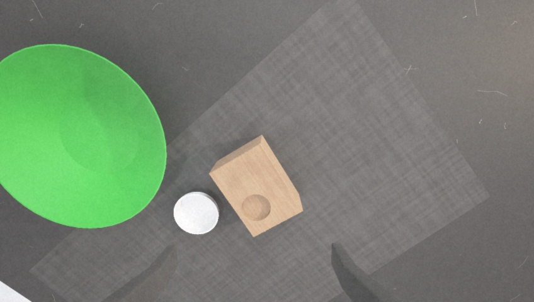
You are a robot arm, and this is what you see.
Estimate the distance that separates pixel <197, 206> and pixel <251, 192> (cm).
8.4 cm
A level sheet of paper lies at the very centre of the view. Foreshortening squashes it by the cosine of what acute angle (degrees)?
15 degrees
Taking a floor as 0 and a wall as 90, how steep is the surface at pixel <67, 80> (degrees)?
39 degrees
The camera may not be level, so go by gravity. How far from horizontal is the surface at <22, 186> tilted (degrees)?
45 degrees
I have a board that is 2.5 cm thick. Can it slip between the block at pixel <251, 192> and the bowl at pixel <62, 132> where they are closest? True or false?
true
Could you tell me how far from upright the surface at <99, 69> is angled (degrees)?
48 degrees
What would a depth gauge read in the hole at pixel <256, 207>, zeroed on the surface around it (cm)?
0.5 cm
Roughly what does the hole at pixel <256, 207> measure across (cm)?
3.0 cm
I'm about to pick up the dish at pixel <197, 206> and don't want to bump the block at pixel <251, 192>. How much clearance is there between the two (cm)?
2.5 cm
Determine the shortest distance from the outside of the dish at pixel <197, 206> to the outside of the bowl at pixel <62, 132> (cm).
3.6 cm
